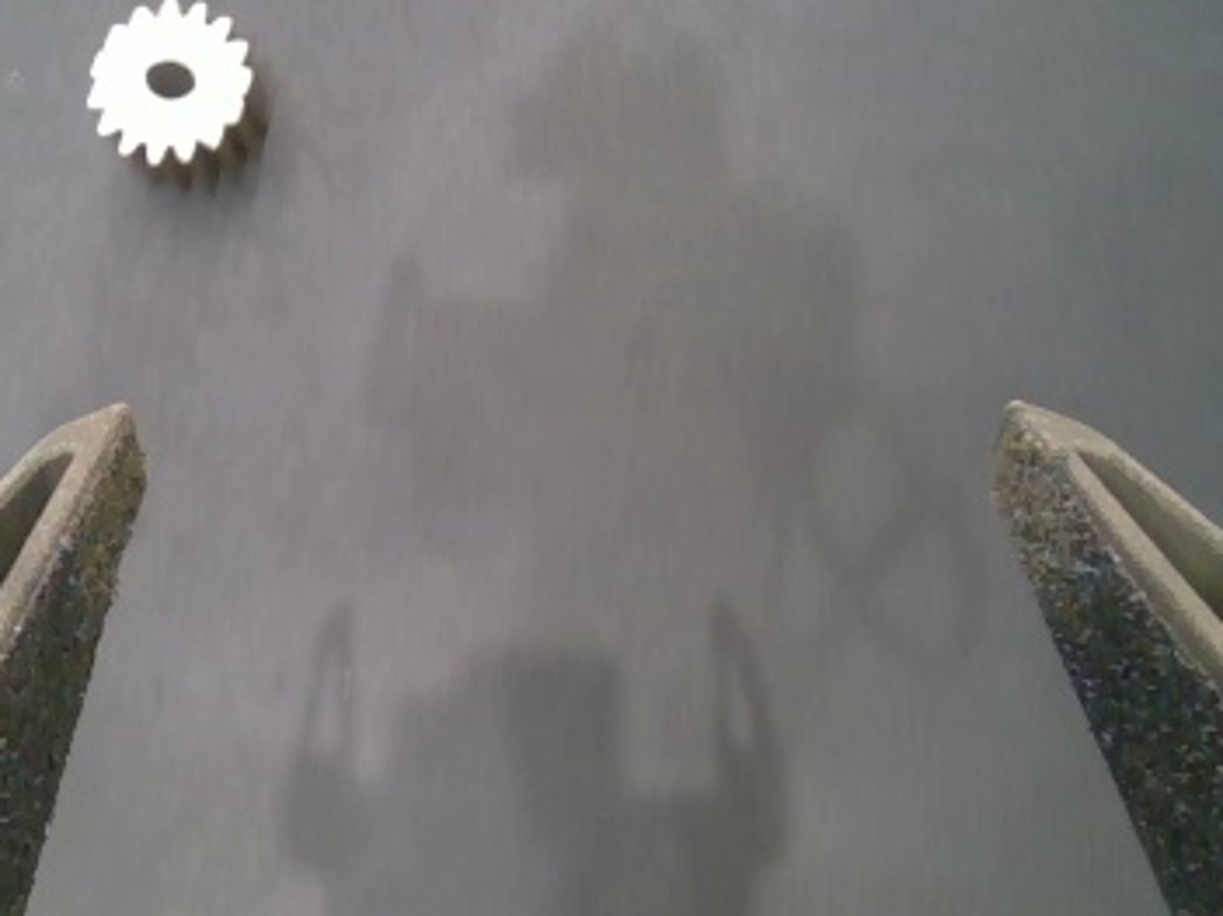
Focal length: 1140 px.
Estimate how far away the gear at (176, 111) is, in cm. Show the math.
Actual span: about 4.5 cm
Opposite edges: (151, 12), (193, 177)
Apparent span = sqrt((193 - 151)^2 + (177 - 12)^2) = 170 px
Depth = focal length * actual span / apparent span = 1140 * 4.5 / 170 = 30.2 cm
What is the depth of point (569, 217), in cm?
31.4
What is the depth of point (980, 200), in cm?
31.1
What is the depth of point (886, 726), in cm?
29.6
